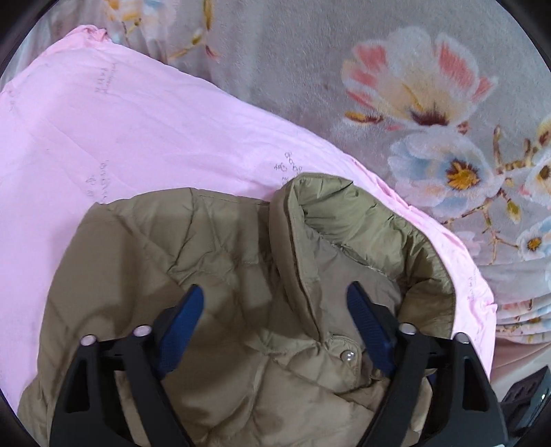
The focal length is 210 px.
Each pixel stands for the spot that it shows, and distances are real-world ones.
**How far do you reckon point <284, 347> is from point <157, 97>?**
0.310 m

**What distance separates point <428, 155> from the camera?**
0.262 m

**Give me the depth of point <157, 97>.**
0.201 m

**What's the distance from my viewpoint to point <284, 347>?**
0.146 m

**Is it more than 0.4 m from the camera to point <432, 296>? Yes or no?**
no

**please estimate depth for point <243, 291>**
0.156 m

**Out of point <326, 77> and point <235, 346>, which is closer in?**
point <235, 346>

